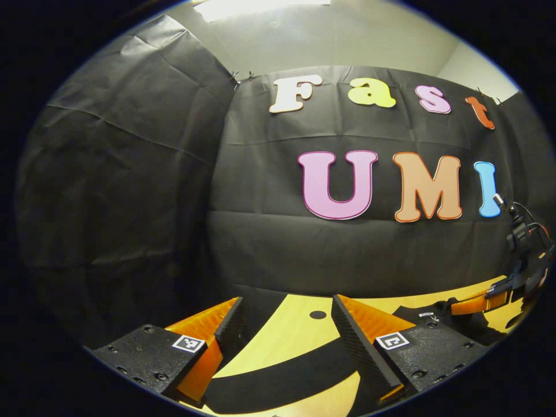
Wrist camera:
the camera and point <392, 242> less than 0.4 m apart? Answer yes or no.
No
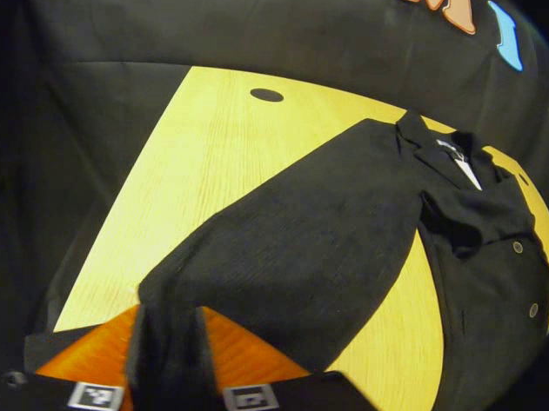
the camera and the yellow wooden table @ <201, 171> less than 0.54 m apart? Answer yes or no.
Yes
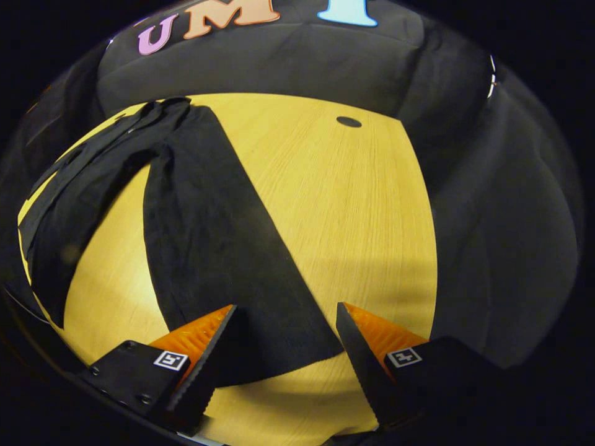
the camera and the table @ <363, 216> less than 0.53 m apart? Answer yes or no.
Yes
